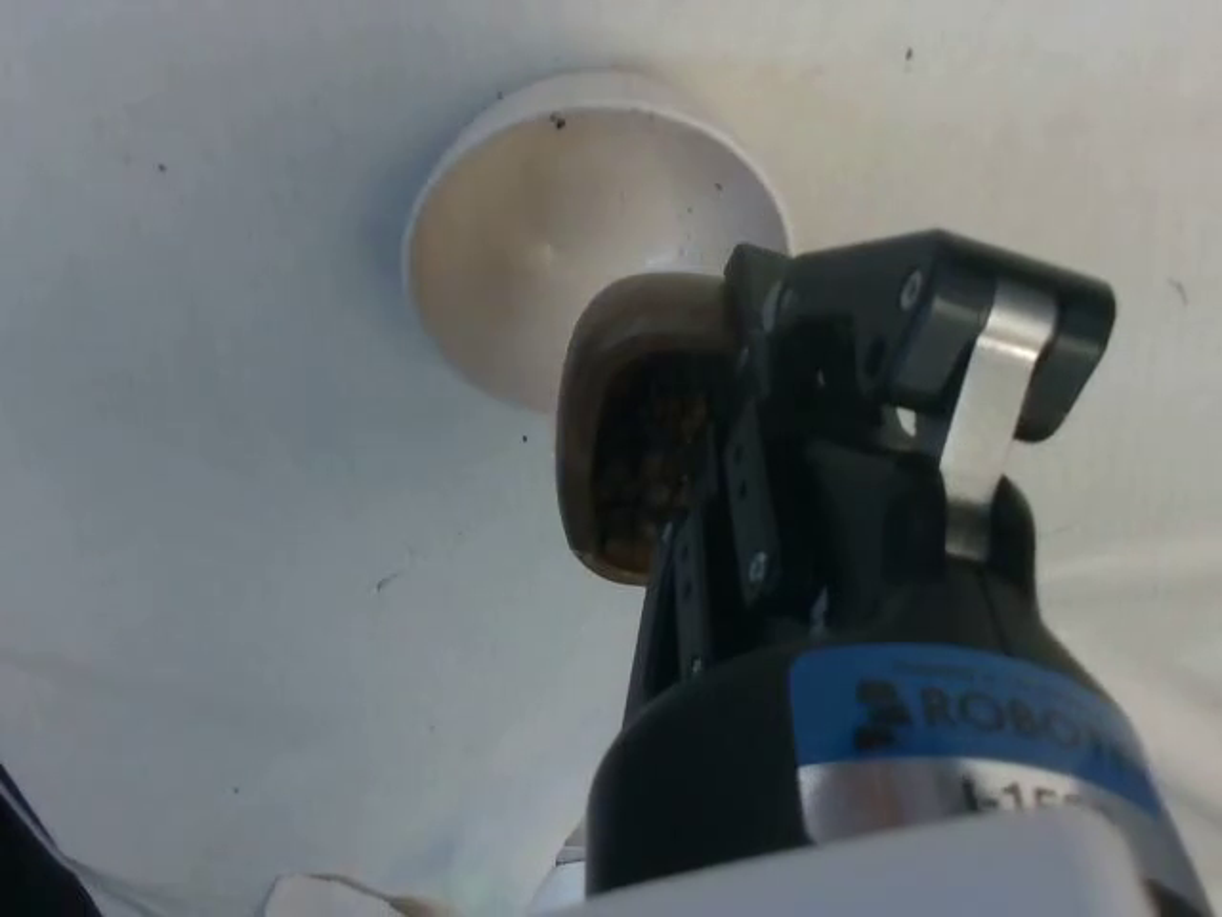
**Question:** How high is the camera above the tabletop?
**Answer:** 34.5 centimeters

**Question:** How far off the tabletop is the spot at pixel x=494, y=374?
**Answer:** 5.2 centimeters

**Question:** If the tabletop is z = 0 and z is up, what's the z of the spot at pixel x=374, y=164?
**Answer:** 0.0 centimeters

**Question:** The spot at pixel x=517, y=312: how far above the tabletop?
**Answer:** 2.6 centimeters

